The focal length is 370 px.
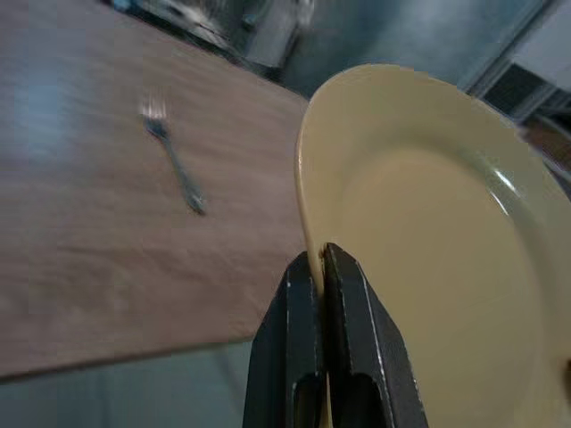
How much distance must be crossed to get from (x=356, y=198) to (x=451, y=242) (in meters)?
0.051

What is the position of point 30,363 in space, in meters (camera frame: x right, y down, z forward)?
(-0.132, 0.078, 0.187)

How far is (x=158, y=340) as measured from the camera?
230 millimetres

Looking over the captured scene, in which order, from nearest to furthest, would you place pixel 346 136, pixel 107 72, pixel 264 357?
pixel 264 357 < pixel 346 136 < pixel 107 72

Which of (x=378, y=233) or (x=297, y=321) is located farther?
(x=378, y=233)

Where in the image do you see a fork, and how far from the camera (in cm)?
[159, 128], 42.6 cm

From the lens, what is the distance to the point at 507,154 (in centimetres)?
18.4

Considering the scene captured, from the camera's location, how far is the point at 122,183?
1.073 feet

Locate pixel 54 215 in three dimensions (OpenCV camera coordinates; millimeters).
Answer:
(-169, 1, 263)

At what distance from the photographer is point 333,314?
0.256 ft

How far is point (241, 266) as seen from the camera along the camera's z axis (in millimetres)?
320

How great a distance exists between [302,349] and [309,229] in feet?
0.112

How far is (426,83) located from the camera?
165 mm

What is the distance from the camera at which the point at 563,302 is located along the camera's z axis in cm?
16.9

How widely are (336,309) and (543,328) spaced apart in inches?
5.54

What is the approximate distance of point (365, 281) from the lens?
8.3 cm

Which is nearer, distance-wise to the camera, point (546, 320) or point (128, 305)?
point (546, 320)

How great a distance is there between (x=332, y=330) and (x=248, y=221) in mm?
304
